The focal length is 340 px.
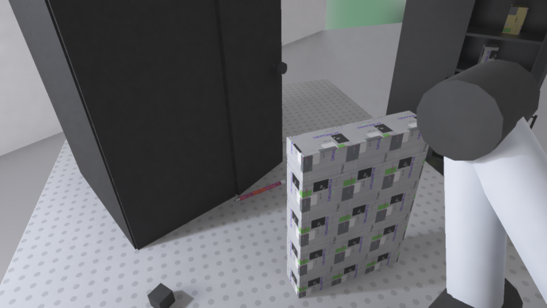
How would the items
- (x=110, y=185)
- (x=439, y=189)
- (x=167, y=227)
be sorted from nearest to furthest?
(x=110, y=185)
(x=167, y=227)
(x=439, y=189)

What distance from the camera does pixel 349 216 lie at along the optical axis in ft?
1.675

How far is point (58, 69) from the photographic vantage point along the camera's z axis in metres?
0.540

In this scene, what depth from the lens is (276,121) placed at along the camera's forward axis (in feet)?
2.735

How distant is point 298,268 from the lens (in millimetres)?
539

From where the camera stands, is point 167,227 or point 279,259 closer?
point 279,259

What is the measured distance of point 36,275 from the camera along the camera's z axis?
629mm

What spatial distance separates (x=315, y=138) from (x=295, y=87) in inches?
37.31

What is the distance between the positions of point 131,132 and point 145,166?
73 mm

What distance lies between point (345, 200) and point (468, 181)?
0.592 feet

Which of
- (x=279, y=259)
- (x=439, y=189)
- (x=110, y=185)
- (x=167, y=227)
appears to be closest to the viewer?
(x=110, y=185)

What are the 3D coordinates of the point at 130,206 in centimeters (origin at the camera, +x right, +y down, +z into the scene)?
(-26.4, 9.7, 62.2)

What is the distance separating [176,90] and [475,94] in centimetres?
46.1

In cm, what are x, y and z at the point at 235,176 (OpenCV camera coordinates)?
(-8.8, 5.3, 77.8)

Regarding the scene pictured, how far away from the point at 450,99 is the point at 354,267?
378mm

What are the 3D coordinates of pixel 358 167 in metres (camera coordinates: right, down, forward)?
(0.118, 0.019, 0.463)

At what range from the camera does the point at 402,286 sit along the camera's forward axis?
0.592 metres

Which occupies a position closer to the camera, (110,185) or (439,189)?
(110,185)

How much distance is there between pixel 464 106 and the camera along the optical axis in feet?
0.987

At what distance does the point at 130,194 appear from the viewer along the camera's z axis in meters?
0.612

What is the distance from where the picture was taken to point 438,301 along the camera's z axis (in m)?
0.415

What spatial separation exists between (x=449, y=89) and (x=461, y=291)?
244 mm

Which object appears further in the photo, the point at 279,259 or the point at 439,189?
the point at 439,189
